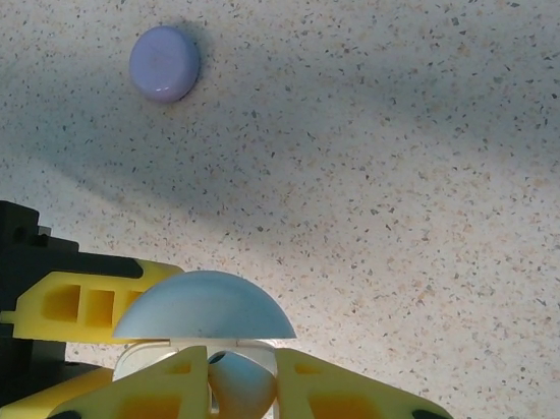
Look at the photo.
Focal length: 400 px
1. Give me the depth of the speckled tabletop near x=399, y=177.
23.0 centimeters
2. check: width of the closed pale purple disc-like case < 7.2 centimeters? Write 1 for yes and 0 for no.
1
